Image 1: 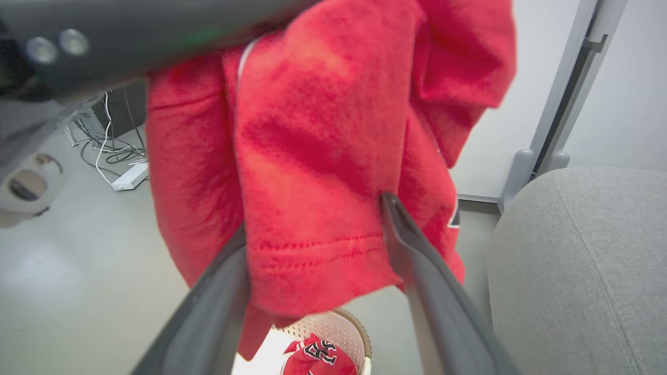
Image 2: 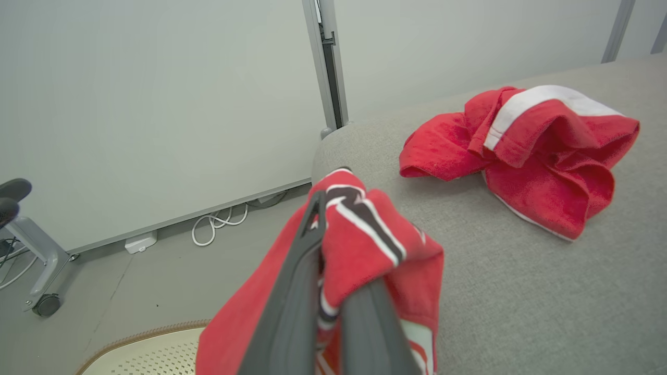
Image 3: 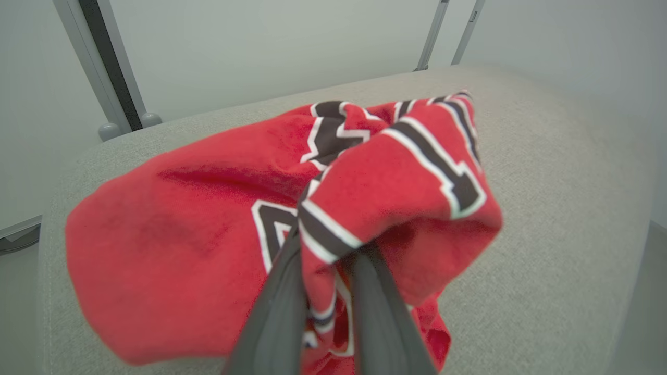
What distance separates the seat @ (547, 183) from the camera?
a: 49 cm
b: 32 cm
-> b
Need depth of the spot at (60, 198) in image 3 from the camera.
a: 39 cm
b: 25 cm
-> b
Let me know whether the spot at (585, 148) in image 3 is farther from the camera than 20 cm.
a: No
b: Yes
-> b
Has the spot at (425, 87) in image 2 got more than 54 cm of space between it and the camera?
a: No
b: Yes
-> b
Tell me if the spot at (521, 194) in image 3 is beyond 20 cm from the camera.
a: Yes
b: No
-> a
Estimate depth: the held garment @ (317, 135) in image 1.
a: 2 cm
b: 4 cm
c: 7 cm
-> c
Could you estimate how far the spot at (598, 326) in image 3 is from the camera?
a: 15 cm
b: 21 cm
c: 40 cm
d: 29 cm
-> b
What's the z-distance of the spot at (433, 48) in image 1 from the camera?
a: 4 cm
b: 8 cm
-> b
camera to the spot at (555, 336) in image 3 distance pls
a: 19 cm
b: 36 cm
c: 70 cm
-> a
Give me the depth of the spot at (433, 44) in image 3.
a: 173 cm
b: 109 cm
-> b
